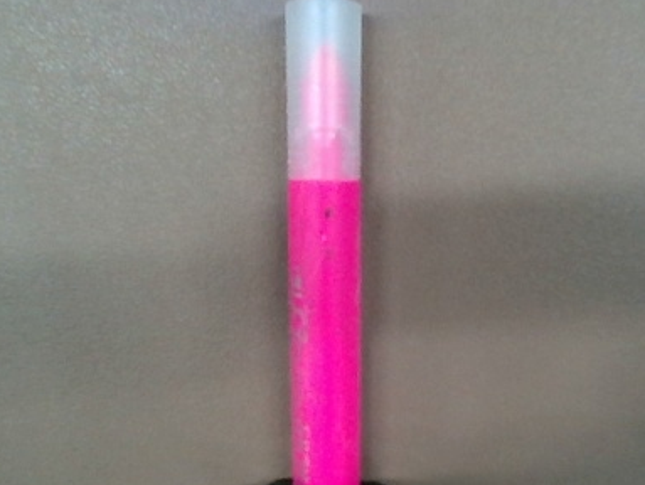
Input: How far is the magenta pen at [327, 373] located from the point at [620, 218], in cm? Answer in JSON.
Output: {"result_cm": 7.4}
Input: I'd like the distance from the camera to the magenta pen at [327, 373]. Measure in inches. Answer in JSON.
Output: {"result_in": 5.3}
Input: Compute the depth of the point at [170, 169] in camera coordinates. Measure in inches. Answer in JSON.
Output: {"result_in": 5.8}
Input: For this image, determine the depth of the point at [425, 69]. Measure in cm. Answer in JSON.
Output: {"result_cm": 14.1}
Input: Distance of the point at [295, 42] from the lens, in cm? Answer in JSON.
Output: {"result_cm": 13.2}
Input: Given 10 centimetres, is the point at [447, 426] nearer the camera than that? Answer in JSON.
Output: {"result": false}
